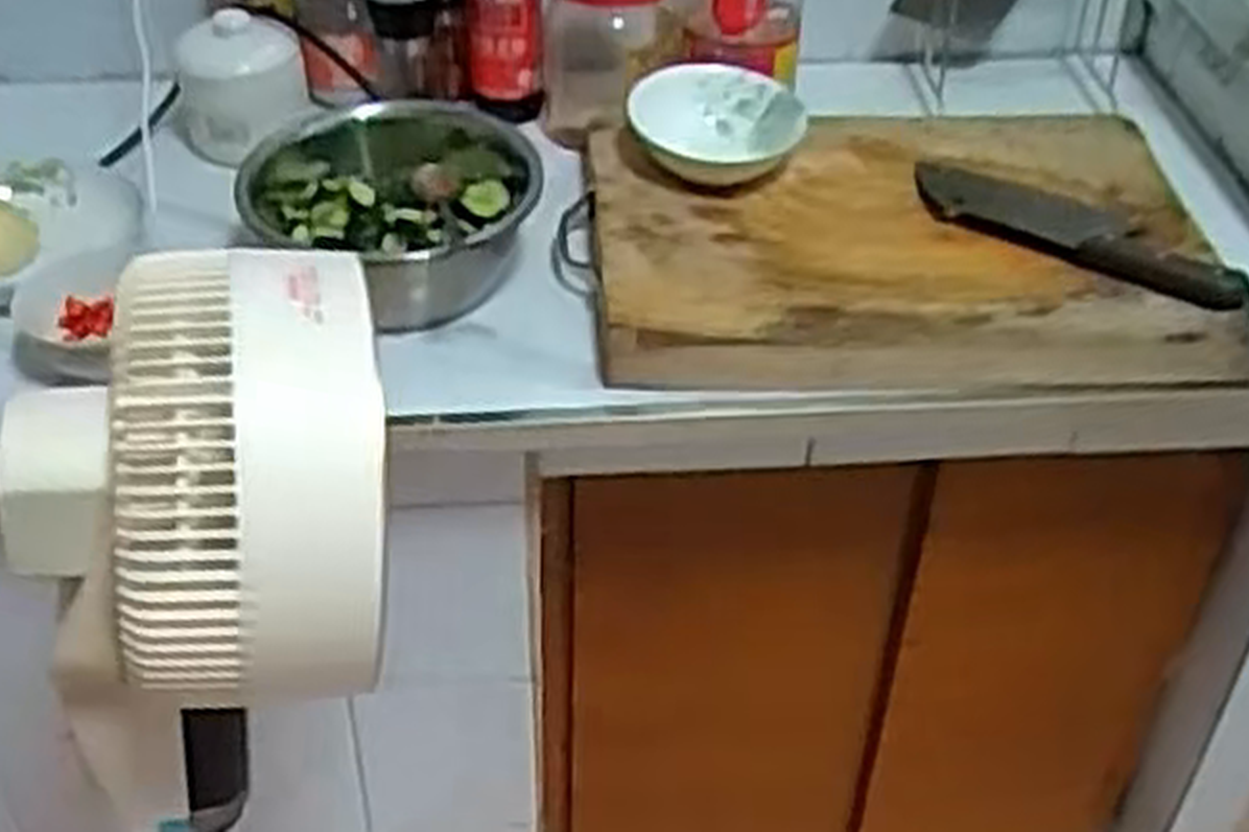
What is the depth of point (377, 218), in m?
0.994
